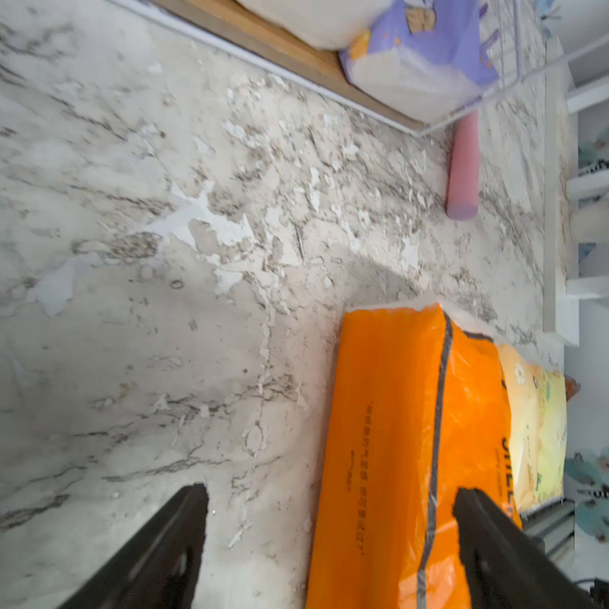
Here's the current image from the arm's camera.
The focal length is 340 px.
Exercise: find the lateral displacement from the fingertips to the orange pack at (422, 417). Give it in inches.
Something like 1.5 in to the right.
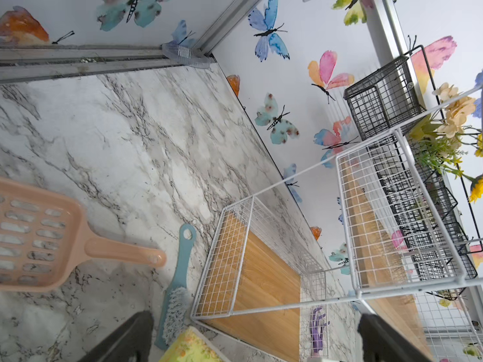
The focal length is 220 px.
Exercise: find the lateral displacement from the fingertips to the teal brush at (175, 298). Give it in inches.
Something like 4.3 in to the left.
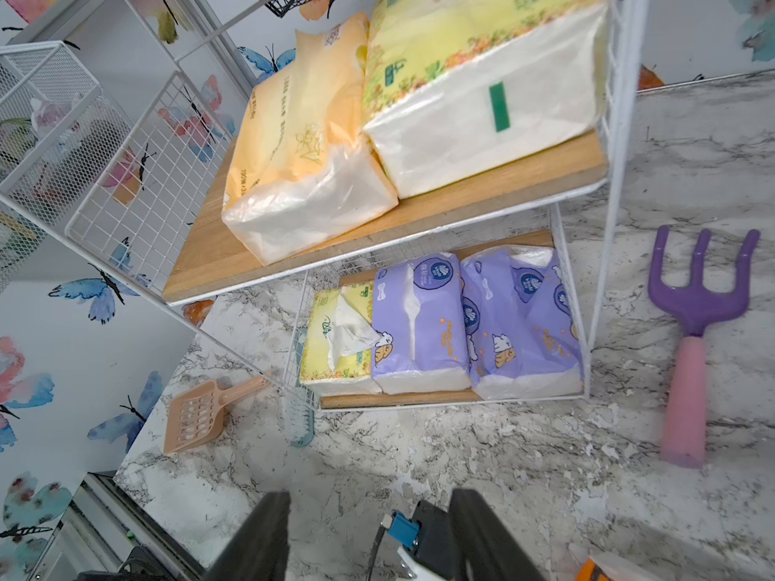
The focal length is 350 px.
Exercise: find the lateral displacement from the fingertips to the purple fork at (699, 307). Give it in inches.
Something like 12.0 in to the right.
